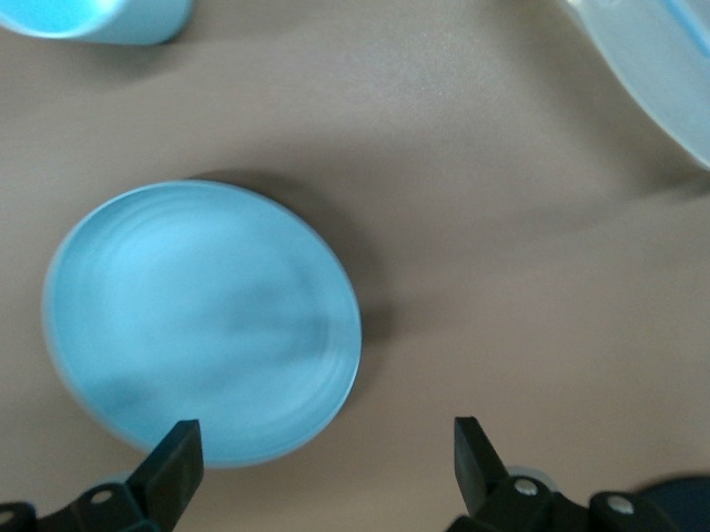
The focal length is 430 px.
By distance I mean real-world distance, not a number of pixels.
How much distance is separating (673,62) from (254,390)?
0.325m

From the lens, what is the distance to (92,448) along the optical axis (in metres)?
0.321

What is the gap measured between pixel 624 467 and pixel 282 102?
364 mm

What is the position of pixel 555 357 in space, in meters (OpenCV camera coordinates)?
(0.138, 0.063, 0.299)

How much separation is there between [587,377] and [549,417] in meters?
0.041

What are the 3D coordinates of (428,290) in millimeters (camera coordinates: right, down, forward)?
(47, 15, 283)

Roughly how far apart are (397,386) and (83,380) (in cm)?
21.7

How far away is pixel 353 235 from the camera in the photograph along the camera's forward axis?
0.272 metres

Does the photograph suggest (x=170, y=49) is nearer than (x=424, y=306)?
Yes

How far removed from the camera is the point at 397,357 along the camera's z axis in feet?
0.981

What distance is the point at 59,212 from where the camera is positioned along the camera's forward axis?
0.870ft

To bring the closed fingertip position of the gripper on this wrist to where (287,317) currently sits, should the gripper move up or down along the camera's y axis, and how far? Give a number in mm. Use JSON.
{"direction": "up", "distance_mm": 26}

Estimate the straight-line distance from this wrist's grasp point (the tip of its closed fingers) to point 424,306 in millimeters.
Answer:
139

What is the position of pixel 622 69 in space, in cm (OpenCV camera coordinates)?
(14.8, -11.1, 23.7)

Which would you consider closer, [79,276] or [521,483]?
[521,483]

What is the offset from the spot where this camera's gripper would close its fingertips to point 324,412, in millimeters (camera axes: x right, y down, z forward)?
(-13, 42, 136)

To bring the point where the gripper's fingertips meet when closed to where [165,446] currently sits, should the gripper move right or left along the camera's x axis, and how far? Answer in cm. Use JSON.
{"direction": "left", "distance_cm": 4.7}

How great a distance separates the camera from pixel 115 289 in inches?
10.97

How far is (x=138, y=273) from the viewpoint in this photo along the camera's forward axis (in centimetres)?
27.6

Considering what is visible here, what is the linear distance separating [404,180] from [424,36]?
7.9 cm

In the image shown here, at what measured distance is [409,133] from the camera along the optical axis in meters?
0.252

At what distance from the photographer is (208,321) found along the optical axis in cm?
28.8

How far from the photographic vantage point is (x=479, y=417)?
12.40 inches

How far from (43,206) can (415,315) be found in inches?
9.66

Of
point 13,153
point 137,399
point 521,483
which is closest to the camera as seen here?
point 521,483

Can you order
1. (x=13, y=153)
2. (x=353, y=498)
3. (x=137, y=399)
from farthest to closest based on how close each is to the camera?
1. (x=353, y=498)
2. (x=137, y=399)
3. (x=13, y=153)

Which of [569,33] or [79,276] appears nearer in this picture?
[569,33]
